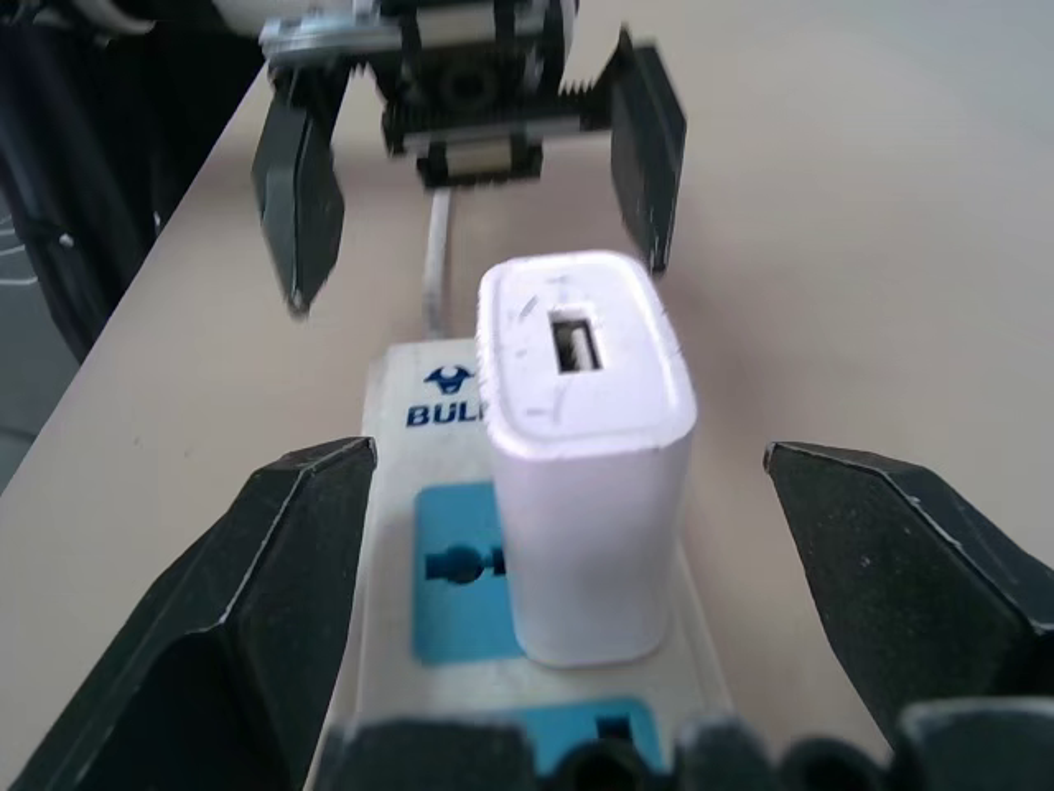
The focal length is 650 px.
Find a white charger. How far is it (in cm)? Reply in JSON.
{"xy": [583, 371], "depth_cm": 8.4}
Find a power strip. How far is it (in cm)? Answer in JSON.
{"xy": [433, 651], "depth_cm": 10.4}
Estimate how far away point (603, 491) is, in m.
0.079
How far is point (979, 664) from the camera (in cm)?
6.1
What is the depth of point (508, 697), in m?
0.099
